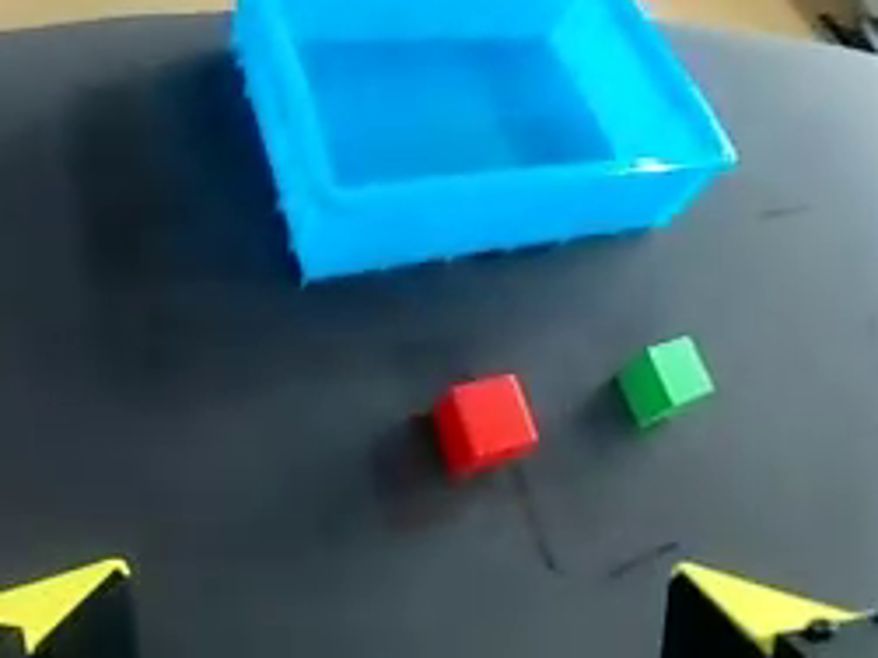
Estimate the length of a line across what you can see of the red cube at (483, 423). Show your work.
Actual span ≈ 3.5 cm
Edges: (470, 382), (497, 465)
Span in the image = √((497 − 470)² + (465 − 382)²) = 87 px
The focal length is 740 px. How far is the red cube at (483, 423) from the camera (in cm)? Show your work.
Distance from the camera = focal length × actual span / span in the image = 740 × 3.5 / 87 = 29.8 cm
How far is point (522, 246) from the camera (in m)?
0.367
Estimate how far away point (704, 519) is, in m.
0.323
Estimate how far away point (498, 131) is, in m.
0.403
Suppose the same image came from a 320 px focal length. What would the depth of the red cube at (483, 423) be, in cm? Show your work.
Distance from the camera = focal length × actual span / span in the image = 320 × 3.5 / 87 = 12.9 cm
